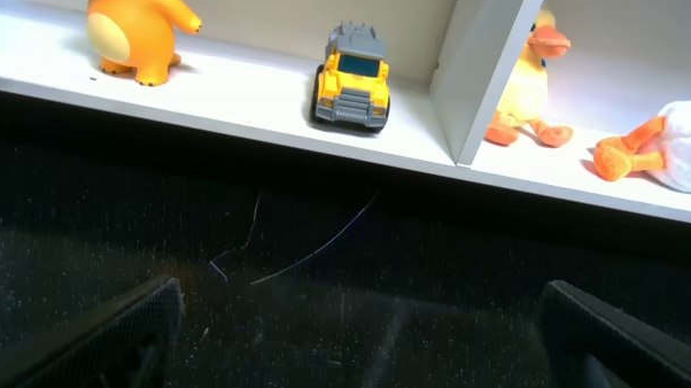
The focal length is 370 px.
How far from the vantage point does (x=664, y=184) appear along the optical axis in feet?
1.101

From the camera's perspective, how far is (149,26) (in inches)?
11.36

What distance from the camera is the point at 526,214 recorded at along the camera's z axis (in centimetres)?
44.1

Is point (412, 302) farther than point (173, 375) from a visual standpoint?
Yes

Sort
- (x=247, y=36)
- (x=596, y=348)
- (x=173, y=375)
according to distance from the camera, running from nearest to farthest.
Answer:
(x=596, y=348) < (x=173, y=375) < (x=247, y=36)

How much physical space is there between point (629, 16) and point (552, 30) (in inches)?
3.98

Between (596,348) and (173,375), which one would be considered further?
(173,375)

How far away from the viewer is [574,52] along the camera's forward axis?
383mm

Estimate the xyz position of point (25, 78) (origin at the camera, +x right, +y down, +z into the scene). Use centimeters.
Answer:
(-25.3, -9.1, 28.5)

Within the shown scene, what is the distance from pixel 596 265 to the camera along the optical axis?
0.384m

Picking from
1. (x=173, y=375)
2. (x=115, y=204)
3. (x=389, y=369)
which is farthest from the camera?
(x=115, y=204)

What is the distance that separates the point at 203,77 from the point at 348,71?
0.493 feet

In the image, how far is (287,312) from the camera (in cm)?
27.0

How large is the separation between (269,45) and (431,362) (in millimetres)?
378

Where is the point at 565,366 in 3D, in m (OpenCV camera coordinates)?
(0.051, 0.040, 0.088)

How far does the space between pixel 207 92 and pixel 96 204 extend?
139mm

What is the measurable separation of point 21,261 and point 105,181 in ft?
0.345

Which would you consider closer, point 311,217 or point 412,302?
point 412,302

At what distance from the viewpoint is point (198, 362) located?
228 mm

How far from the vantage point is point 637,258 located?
1.337ft

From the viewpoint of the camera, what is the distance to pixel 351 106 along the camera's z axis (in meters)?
0.287

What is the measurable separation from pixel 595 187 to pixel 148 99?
0.375 m

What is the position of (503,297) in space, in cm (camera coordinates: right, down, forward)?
(13.5, 8.9, 32.1)
